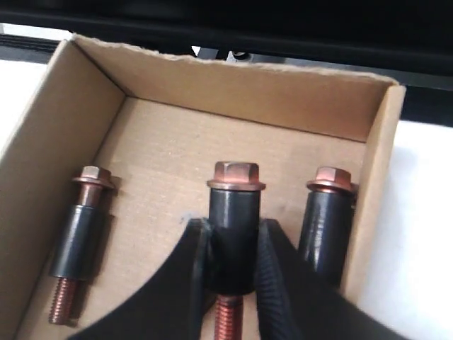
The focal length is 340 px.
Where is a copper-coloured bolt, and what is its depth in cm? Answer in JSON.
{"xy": [333, 180], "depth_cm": 13.9}
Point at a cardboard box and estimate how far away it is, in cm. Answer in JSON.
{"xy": [154, 117], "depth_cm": 19.5}
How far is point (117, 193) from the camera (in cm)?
18.2
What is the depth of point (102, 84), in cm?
18.4
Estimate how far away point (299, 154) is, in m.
0.166
